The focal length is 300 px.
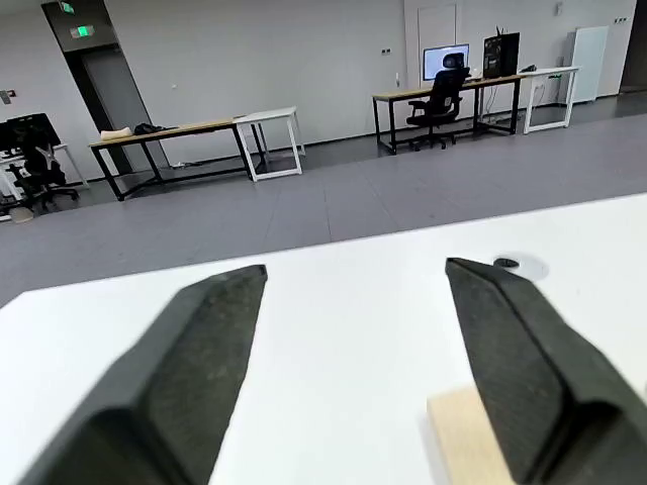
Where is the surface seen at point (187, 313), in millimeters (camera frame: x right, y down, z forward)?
(-30, 11, 63)

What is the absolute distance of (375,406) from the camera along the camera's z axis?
0.26m

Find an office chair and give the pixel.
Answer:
(445, 96)

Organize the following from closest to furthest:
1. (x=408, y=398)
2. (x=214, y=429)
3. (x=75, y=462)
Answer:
(x=75, y=462) < (x=214, y=429) < (x=408, y=398)

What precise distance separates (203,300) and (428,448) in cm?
23.0

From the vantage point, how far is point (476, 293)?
0.08 m

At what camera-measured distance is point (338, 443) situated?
0.799 feet

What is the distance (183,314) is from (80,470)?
0.03m

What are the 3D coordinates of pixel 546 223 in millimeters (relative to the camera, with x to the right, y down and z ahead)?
(325, -53, 472)

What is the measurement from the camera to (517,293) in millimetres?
66

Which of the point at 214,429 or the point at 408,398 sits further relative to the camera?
the point at 408,398

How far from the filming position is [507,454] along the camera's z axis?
0.07 metres

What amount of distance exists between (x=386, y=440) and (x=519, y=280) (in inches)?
8.52

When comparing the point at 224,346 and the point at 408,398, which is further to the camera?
the point at 408,398

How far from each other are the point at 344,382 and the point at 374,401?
36 mm

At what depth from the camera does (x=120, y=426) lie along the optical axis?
4.8 centimetres

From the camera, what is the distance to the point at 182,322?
0.06 metres

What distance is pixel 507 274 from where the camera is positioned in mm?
73
